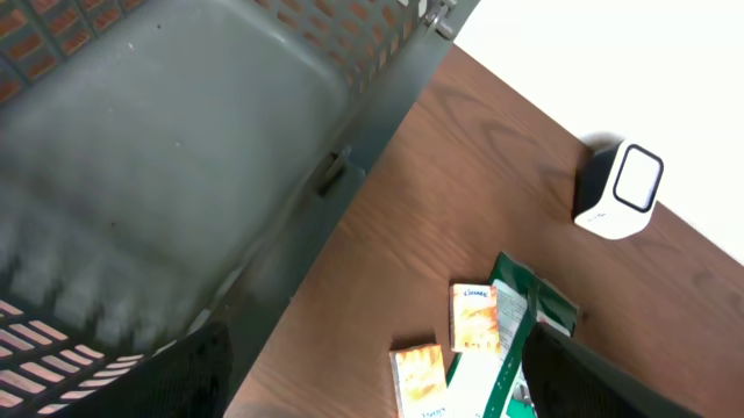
From the gripper's perspective, how far above or below its aim is the package at (416, 361)? Answer in a sentence. -> The vertical component of the package at (416, 361)'s offset from the gripper axis, in the wrist image, is 24.0 cm down.
Tell me how much farther the gripper must advance to line up with the package at (416, 361). Answer in a sentence. -> Moving straight along its axis, the tool tip reaches the level of the package at (416, 361) after 20.9 cm.
Side of the package at (416, 361) with respect to the end effector: left or right? Answer in a sentence. -> Aligning the TCP with the package at (416, 361) requires a shift to the right.
